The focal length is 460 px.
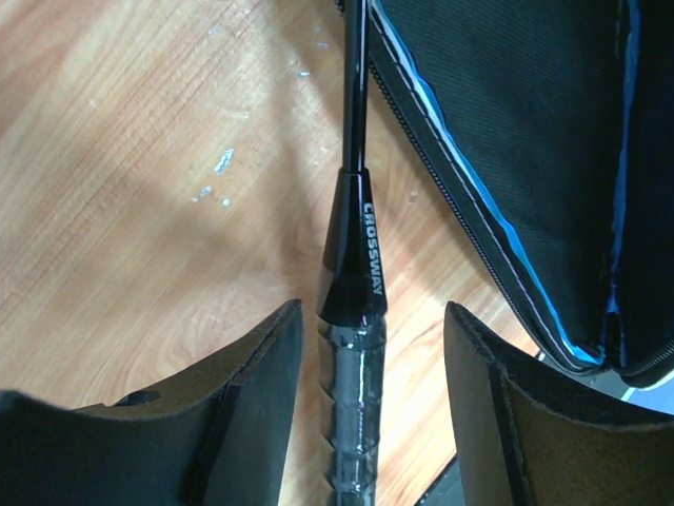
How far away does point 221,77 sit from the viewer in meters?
0.141

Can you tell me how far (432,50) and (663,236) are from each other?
13.4 cm

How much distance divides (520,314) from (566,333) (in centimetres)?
3.5

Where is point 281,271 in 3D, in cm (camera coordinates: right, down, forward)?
(-2.0, 0.7, 17.3)

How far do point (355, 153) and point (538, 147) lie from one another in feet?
0.295

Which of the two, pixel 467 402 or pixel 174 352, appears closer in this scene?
pixel 467 402

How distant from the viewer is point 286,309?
13.8 centimetres

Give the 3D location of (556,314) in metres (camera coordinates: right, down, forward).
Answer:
(0.093, 0.026, 0.185)

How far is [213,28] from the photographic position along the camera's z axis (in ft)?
0.443

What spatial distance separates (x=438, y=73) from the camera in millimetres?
145

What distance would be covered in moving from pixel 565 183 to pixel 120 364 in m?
0.191

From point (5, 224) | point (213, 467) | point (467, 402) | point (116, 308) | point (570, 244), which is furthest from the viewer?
point (570, 244)

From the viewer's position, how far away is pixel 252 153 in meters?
0.153

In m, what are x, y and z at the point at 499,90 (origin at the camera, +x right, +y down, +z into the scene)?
(0.060, -0.060, 0.162)

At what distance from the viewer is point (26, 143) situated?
12.7 centimetres

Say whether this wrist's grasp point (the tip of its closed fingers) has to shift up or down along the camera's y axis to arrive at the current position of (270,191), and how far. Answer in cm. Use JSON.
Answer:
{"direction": "up", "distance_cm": 4.0}

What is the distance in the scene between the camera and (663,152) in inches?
7.29

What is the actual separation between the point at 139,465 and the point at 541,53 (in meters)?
0.187

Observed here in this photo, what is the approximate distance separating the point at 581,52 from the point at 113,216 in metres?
0.191

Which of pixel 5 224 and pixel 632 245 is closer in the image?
pixel 5 224

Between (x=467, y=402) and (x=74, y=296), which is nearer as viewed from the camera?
(x=467, y=402)

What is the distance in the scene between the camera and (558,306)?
0.186 meters

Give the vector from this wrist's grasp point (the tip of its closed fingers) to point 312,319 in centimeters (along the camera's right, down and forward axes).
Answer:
(-2.1, 0.8, 3.6)

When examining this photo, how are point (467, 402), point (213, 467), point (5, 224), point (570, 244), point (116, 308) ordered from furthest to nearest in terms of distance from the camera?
point (570, 244), point (116, 308), point (5, 224), point (467, 402), point (213, 467)

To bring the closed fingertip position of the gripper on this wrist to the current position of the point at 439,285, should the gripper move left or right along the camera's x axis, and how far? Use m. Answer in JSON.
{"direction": "right", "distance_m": 0.036}

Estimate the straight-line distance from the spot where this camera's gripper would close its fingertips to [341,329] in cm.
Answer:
1.2

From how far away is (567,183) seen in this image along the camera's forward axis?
19.7 centimetres
